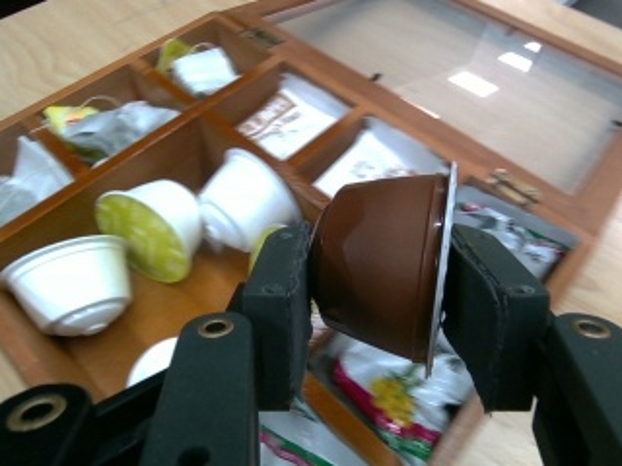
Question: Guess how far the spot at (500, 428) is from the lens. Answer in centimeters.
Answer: 18.5 cm.

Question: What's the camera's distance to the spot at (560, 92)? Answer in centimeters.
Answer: It's 29.9 cm away.

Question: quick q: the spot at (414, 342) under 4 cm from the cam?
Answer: No

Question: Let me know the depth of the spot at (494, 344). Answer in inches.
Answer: The spot at (494, 344) sits about 2.8 in away.

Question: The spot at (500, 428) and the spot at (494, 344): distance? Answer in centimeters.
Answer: Close to 14.3 cm.

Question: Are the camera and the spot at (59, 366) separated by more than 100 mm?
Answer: Yes

